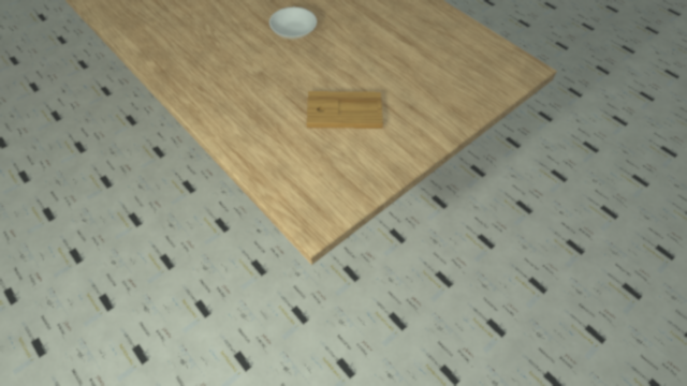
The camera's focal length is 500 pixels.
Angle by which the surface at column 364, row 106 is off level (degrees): 3
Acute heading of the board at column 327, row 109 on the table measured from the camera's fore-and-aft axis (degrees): 88
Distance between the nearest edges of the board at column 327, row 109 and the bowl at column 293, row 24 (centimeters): 16.2
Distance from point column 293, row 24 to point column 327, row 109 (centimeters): 29.6
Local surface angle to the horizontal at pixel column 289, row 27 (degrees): 2
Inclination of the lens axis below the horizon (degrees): 55
